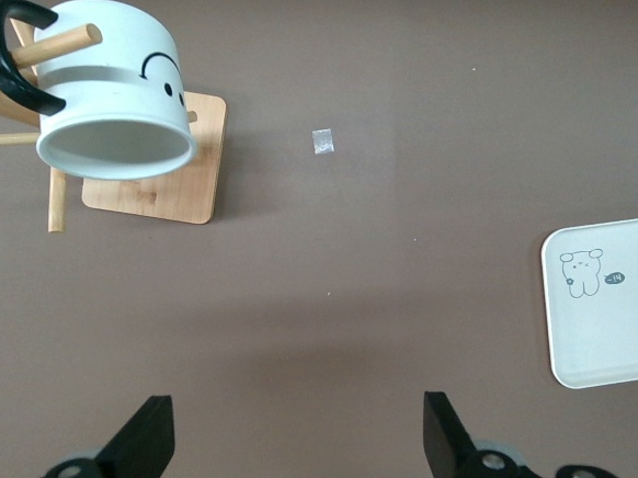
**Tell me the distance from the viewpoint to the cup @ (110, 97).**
249 millimeters

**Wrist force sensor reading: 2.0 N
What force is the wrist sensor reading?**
The wrist force sensor reads 2.0 N.

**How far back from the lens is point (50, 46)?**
218 millimeters

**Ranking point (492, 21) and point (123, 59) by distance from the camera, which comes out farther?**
Point (492, 21)

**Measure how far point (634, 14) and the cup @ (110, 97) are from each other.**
645 millimeters

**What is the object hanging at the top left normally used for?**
Holding drinks

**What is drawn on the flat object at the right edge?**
A simple cartoon animal

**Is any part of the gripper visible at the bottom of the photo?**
Yes, it is

